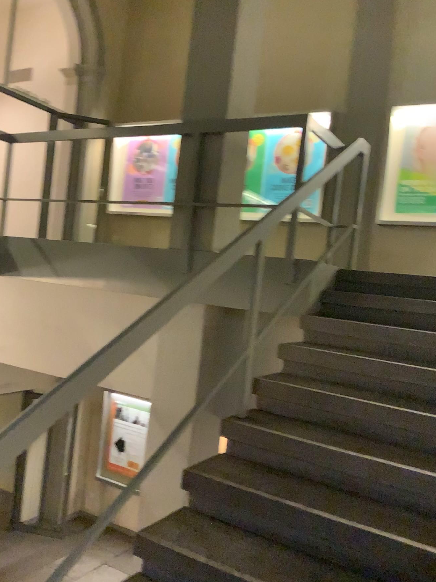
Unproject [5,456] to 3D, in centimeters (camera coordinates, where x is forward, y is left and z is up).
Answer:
(135, 54, -42)

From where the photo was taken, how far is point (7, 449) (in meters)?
1.35

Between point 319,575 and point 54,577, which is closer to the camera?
point 54,577

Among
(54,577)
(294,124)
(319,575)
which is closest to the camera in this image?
(54,577)

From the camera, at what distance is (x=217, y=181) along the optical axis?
3.69 meters

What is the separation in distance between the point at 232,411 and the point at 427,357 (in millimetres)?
1542

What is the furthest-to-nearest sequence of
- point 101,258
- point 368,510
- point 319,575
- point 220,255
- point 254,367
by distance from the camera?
point 101,258
point 254,367
point 220,255
point 368,510
point 319,575

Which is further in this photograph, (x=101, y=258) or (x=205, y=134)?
(x=101, y=258)

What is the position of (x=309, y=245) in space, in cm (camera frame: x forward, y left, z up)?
(349, -60, 30)

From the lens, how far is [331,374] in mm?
2739

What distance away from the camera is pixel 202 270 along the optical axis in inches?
83.4

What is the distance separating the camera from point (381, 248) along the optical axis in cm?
377

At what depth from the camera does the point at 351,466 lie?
2142 mm

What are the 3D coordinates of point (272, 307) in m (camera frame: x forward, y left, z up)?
(3.29, -0.34, -0.10)

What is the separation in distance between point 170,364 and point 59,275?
122 cm

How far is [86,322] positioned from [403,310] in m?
2.63

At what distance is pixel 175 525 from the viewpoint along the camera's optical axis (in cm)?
201

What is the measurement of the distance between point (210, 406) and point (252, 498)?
1720 millimetres

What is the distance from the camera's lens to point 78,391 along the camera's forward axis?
58.9 inches

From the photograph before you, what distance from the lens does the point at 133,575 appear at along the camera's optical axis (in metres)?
1.85

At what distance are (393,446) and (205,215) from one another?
6.85 feet

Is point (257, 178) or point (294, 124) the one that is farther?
point (257, 178)

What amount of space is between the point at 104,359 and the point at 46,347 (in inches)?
134
